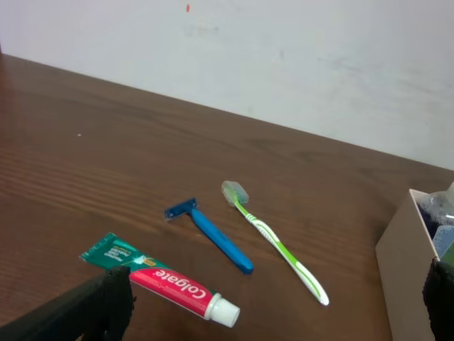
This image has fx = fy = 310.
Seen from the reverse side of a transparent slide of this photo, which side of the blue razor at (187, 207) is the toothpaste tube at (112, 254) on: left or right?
right
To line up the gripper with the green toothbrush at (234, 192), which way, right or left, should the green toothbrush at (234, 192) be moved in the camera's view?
right
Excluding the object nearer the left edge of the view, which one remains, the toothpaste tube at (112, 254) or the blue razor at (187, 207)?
the blue razor
